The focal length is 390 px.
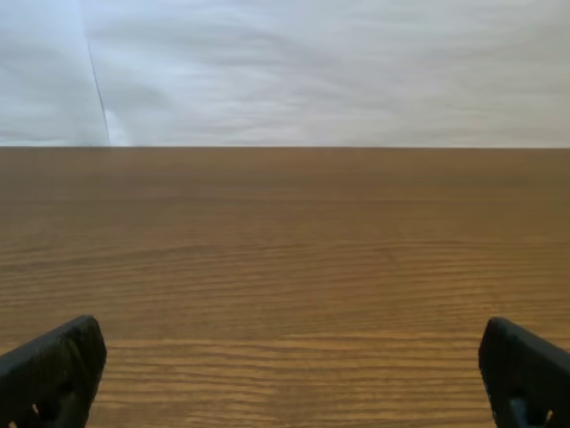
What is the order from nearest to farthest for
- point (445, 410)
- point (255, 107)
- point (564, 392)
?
1. point (564, 392)
2. point (445, 410)
3. point (255, 107)

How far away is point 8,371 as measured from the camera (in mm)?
72

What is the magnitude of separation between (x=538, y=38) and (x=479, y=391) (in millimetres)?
520

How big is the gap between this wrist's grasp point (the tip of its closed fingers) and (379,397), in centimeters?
20.8

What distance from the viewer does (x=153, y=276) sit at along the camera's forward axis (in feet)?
1.218

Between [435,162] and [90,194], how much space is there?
491 mm

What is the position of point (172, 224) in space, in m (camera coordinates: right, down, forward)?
(-0.127, 0.012, 0.444)

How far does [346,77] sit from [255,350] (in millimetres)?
425

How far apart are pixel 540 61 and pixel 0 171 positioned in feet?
2.606

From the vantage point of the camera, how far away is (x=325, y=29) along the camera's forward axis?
21.10 inches

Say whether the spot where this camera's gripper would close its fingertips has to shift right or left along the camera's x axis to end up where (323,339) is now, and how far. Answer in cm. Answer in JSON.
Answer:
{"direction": "right", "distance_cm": 2.9}

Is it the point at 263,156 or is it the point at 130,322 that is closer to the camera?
the point at 130,322

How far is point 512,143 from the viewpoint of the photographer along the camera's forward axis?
648 millimetres

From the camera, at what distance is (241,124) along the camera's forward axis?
609 mm

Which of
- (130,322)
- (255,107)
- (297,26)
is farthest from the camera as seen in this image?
(255,107)

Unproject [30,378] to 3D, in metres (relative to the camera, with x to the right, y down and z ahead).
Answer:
(-0.049, 0.032, 0.075)

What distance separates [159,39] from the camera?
21.17 inches

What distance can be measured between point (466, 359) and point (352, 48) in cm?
43.3

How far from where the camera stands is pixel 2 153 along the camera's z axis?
59.1 cm

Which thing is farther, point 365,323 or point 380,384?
point 365,323

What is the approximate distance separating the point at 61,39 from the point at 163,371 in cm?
48.2

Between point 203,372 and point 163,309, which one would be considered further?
point 163,309

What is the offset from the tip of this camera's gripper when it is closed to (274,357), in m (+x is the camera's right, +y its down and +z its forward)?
(-0.010, 0.079, 0.199)

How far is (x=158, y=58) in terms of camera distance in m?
0.551

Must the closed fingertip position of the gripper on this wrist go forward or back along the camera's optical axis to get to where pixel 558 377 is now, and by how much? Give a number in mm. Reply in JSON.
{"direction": "back", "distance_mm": 30}

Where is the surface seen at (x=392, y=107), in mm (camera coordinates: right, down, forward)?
(167, -165, 603)

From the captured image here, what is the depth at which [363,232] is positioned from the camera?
0.438 meters
